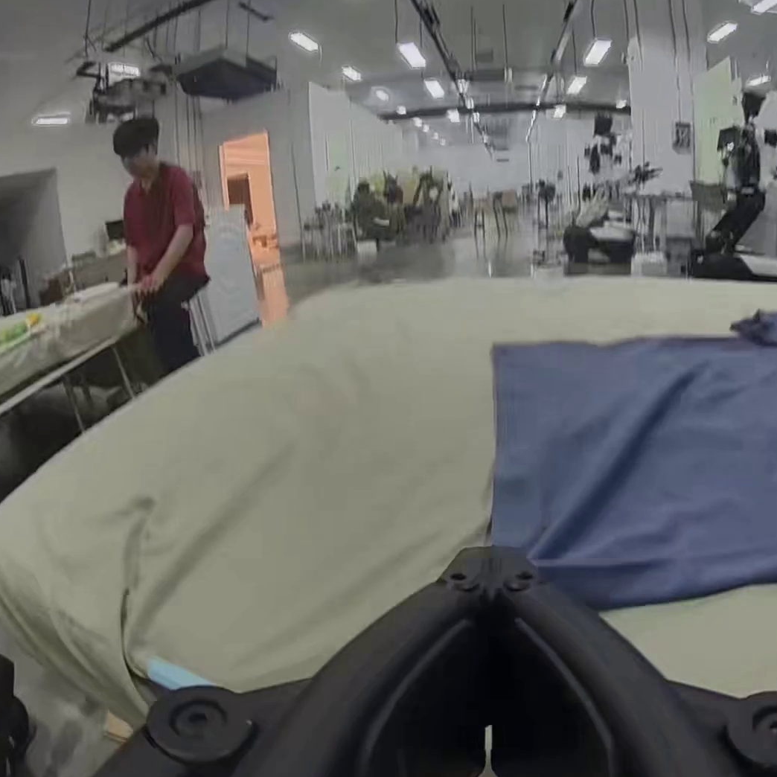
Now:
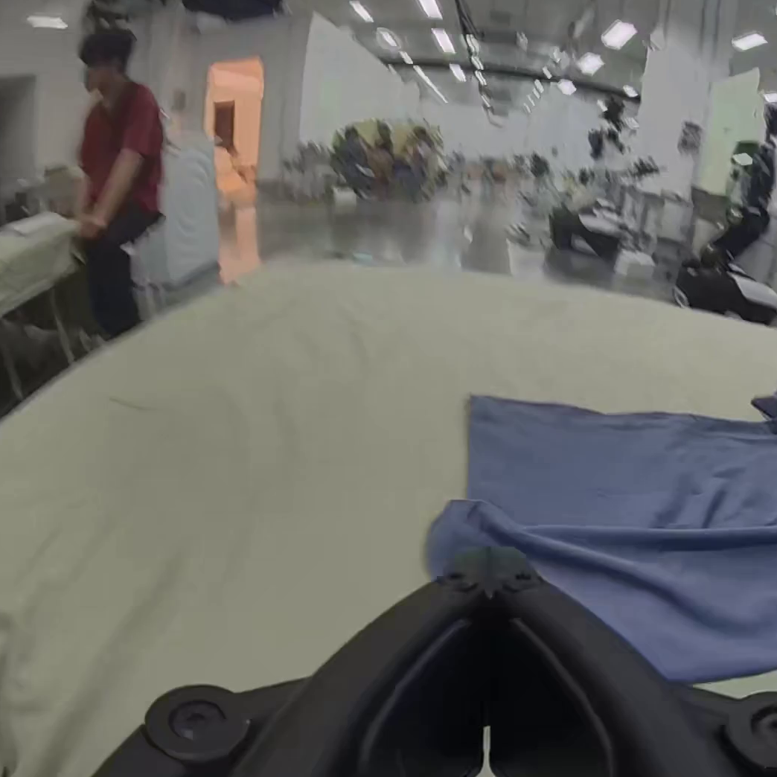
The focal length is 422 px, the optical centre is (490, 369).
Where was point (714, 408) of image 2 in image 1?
[692, 331]
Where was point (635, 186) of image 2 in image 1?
[637, 192]
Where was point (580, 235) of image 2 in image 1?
[594, 247]
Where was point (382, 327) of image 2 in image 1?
[422, 318]
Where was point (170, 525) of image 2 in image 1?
[281, 430]
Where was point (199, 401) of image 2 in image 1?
[289, 373]
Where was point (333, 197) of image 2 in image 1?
[355, 250]
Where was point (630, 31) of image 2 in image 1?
[606, 46]
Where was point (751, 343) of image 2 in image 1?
[742, 294]
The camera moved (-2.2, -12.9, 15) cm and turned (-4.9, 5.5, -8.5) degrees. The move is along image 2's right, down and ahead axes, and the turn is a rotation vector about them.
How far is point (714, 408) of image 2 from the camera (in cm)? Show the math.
In image 1: (692, 331)
Lens distortion: too large to triangulate
Estimated depth ≈ 55.8 cm
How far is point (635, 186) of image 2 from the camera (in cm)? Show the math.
In image 1: (637, 192)
Lens distortion: too large to triangulate
Estimated depth ≈ 356.3 cm
